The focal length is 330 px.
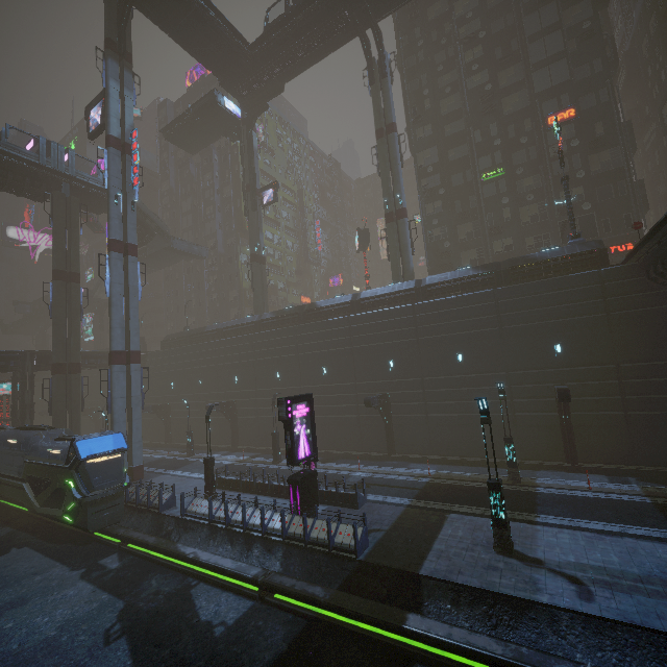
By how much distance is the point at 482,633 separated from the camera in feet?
30.0

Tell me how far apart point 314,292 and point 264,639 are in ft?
210

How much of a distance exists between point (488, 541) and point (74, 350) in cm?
3726

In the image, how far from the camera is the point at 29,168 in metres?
32.8

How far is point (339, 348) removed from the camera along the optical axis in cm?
3038

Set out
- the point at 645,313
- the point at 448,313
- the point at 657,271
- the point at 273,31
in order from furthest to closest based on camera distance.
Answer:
1. the point at 273,31
2. the point at 448,313
3. the point at 645,313
4. the point at 657,271

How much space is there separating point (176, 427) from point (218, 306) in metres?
19.9

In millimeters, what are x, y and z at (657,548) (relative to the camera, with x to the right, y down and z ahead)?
(11234, 7472, 11578)

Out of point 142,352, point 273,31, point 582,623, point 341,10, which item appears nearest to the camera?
point 582,623

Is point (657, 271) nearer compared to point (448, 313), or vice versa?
point (657, 271)

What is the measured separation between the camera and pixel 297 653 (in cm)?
991

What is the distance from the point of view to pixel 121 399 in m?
25.6

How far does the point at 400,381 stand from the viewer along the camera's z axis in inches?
1069

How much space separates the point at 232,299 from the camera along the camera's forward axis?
5431 cm

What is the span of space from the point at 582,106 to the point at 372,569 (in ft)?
137

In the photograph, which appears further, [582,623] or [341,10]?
[341,10]

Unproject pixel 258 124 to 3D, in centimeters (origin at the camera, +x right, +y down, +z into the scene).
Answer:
(-1415, -3969, 6334)

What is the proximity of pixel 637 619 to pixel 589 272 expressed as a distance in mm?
18730

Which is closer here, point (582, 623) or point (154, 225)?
point (582, 623)

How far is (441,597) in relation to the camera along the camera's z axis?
35.3 feet

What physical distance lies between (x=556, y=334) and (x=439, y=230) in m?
18.2

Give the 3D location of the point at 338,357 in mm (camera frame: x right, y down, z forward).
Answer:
(430, 2244, 30562)

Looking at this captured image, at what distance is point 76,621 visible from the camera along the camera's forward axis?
1220 cm
